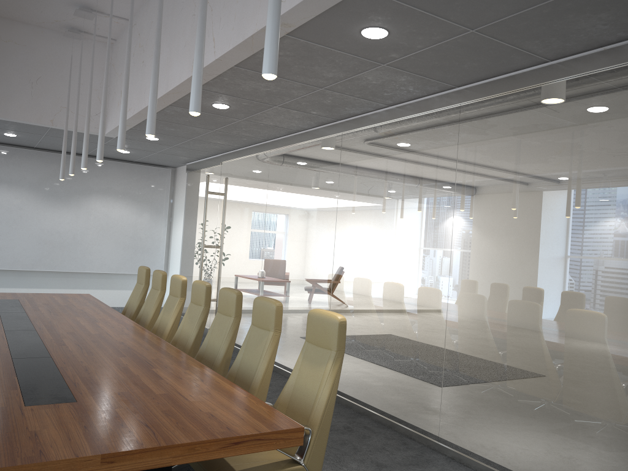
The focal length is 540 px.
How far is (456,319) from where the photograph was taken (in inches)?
202

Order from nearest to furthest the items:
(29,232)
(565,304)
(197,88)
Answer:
(197,88)
(565,304)
(29,232)

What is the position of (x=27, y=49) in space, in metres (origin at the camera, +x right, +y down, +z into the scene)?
(-4.43, -2.87, 8.42)

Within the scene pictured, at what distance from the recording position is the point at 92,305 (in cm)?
712

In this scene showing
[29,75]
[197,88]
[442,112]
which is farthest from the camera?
[29,75]

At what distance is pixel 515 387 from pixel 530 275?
939 mm

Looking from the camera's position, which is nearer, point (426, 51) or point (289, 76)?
point (426, 51)

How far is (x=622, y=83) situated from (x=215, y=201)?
25.4ft

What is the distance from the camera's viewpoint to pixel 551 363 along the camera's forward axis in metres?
4.26

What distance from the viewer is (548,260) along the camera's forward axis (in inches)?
171

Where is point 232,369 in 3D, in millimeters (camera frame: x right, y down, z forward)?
(-712, 1165, 4729)

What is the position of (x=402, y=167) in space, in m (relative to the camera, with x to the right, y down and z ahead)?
(0.96, -0.75, 5.94)

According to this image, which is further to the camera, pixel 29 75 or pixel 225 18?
pixel 29 75

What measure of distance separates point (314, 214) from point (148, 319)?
2.58m

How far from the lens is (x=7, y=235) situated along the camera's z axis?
10.9 m

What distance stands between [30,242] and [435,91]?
9197 mm

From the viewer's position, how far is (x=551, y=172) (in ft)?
14.4

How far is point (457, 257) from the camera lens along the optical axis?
5168mm

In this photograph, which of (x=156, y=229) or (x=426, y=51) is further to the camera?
(x=156, y=229)

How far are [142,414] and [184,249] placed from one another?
9088 mm

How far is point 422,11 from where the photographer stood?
3655 millimetres

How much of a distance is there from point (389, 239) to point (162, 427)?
12.3ft

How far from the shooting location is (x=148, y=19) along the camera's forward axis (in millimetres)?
7124
